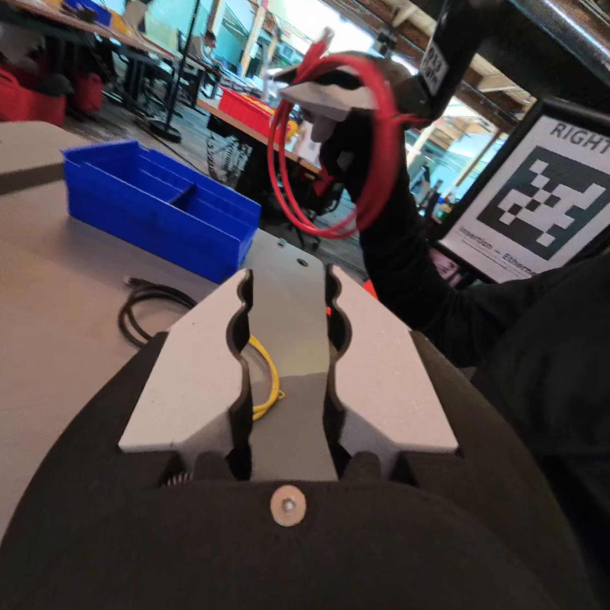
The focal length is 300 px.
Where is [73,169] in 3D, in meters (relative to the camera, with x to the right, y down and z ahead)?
(-0.342, -0.200, 0.412)

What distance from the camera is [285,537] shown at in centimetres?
4.6

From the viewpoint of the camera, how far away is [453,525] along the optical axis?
49 millimetres

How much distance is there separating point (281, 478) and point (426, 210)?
3.306 m

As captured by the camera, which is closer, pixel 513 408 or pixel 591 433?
pixel 591 433

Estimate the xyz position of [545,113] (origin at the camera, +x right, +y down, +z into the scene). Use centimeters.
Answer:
(42.3, -34.0, 54.1)

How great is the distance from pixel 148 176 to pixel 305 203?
6.482 ft

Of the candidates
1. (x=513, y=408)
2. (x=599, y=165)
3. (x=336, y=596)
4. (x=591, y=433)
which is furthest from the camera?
(x=599, y=165)

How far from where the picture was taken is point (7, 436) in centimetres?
22.9

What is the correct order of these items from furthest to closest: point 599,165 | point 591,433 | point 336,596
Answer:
point 599,165 > point 591,433 > point 336,596

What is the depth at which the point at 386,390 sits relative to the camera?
0.247 ft

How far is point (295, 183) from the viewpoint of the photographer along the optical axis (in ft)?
7.818

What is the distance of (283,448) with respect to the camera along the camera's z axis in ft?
1.146

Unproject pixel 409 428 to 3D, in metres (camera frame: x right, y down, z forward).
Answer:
(0.023, 0.027, 0.067)

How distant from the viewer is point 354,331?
0.094 m

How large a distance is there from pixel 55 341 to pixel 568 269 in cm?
62.3

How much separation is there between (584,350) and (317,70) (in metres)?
0.387

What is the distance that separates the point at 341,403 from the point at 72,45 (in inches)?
146.77

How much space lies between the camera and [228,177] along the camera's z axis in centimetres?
315.0

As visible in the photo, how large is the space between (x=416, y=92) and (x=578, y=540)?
16.95 inches

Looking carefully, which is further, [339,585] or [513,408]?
[513,408]

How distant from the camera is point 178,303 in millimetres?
438

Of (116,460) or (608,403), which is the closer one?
(116,460)
